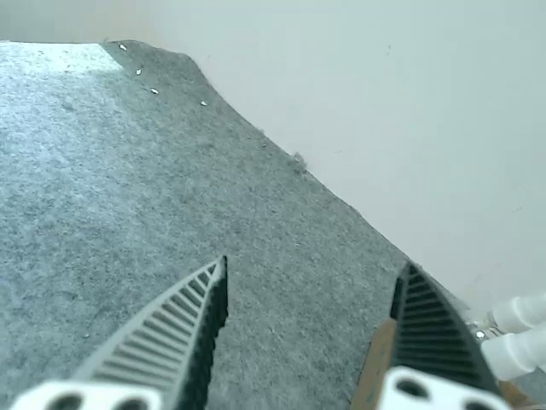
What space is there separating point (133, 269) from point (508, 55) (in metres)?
0.357

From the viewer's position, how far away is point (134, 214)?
287mm

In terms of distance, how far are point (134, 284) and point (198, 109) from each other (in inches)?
9.26

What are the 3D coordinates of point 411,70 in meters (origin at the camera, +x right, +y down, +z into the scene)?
(0.142, -0.139, 0.388)

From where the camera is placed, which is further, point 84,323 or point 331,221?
point 331,221

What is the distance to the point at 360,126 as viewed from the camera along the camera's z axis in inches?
16.80

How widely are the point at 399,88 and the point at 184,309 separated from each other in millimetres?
367

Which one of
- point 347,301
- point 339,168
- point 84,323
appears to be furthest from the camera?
point 339,168

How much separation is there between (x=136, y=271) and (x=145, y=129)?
15.7 centimetres

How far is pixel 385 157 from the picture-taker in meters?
0.425

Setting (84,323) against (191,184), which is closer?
(84,323)

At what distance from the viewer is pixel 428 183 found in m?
0.416

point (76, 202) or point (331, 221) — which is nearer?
point (76, 202)

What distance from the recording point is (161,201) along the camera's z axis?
1.011ft

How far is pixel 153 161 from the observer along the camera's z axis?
33.5cm

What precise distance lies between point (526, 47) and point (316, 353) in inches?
12.22

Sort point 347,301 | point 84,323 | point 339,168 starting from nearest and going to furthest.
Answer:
point 84,323 < point 347,301 < point 339,168

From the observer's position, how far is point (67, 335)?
0.212 m

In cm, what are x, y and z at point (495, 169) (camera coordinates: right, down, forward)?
(22.2, -3.9, 38.1)

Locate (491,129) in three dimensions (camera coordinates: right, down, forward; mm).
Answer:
(212, -77, 371)

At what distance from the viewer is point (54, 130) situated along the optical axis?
307 millimetres

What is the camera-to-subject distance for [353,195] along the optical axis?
1.491 feet

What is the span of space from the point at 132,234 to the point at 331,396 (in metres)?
0.176
